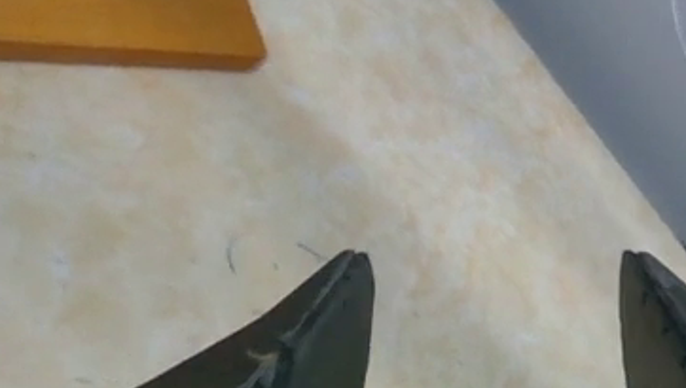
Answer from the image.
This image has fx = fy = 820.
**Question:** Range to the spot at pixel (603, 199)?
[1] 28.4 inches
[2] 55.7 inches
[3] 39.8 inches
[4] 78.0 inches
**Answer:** [1]

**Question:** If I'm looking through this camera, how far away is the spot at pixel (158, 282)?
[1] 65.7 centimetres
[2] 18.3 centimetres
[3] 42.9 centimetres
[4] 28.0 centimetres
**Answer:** [3]

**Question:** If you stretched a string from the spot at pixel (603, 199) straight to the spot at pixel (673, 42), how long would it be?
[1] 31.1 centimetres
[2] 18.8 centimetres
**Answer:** [2]

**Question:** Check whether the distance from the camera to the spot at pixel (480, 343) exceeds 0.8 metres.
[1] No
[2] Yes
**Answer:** [1]

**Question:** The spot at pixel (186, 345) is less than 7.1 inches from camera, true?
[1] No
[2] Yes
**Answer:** [1]

